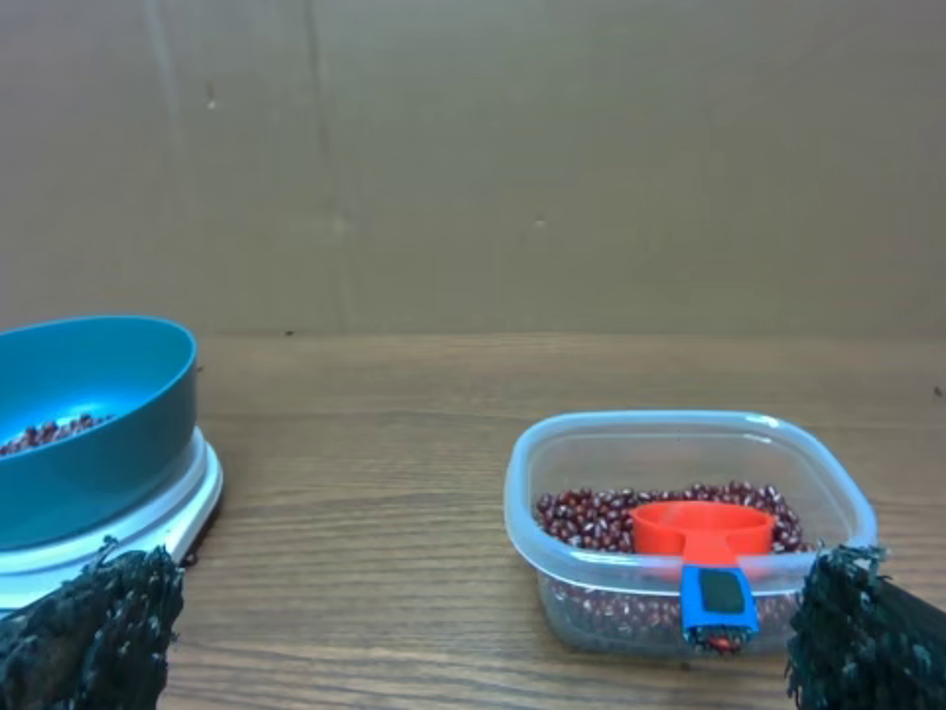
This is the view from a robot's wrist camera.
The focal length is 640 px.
To reach the blue bowl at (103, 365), the hand has to go left.
Measured from the camera, the orange scoop at (682, 533) is 274 mm away.
The lateral correction needed for the orange scoop at (682, 533) is to the right.
